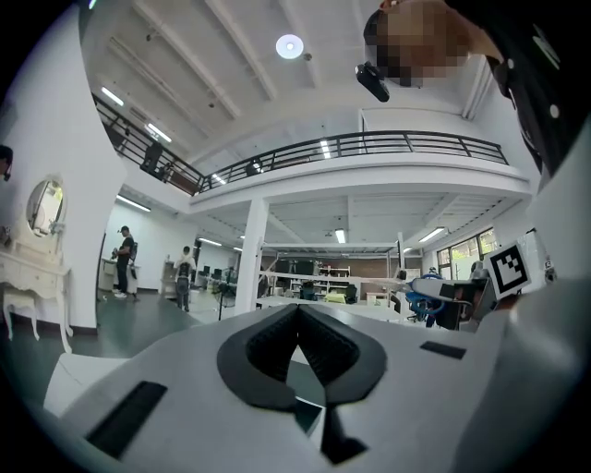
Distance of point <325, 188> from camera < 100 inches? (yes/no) yes
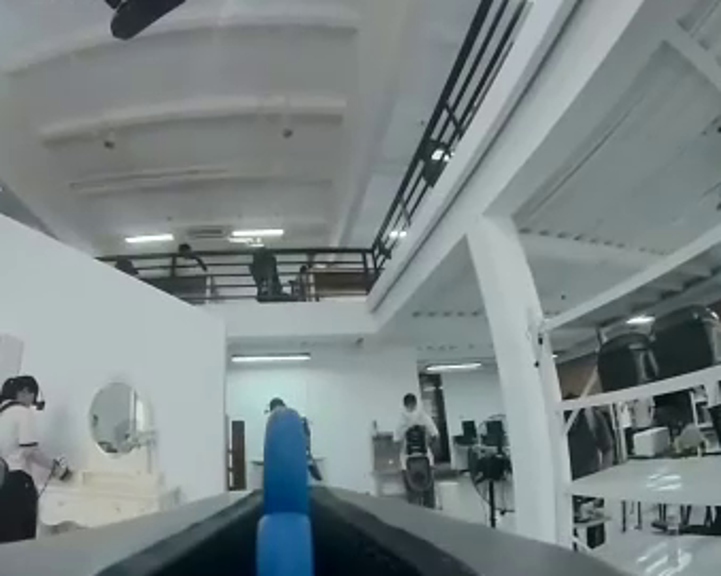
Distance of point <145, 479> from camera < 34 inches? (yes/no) no
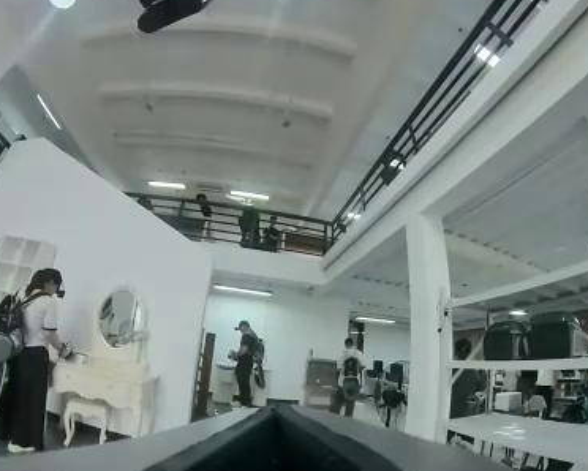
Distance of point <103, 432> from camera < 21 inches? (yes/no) no
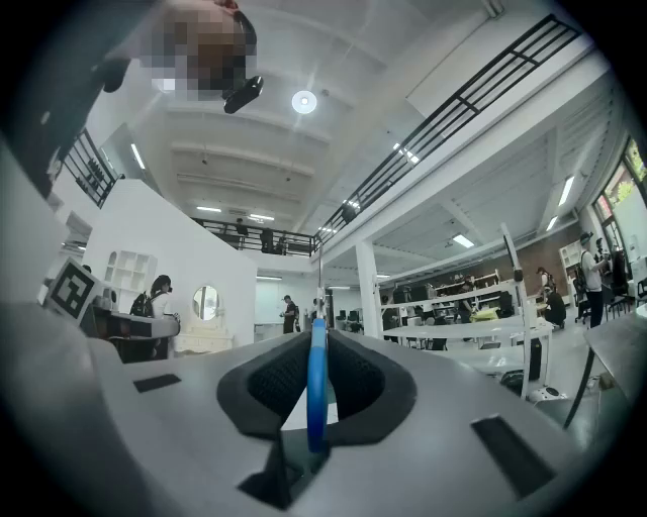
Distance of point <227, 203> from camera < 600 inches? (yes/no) yes
